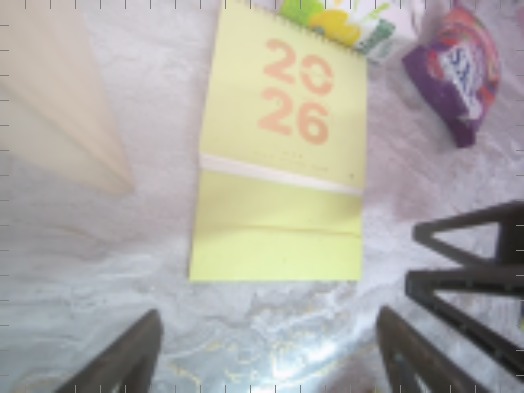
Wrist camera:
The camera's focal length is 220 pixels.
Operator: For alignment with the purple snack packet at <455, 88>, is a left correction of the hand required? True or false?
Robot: false
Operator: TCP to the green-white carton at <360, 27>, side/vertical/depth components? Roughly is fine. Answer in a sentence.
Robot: In gripper coordinates, the offset from the fingertips to the green-white carton at <360, 27> is 84 millimetres to the right, 125 millimetres up and 187 millimetres forward.
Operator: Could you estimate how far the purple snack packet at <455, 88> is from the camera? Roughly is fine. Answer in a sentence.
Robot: In camera coordinates, the purple snack packet at <455, 88> has a depth of 253 millimetres.
